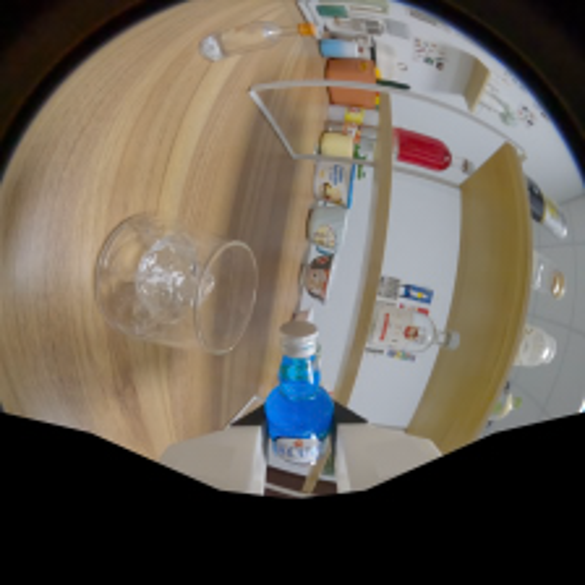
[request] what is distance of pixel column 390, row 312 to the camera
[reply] 18.6 centimeters
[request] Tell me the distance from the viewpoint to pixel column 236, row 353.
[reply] 32.0 centimeters
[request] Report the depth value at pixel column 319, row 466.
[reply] 19.1 centimeters
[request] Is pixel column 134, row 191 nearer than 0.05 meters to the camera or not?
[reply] no
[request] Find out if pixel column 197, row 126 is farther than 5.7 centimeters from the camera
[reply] yes
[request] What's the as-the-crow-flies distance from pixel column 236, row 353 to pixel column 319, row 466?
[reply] 19.6 centimeters
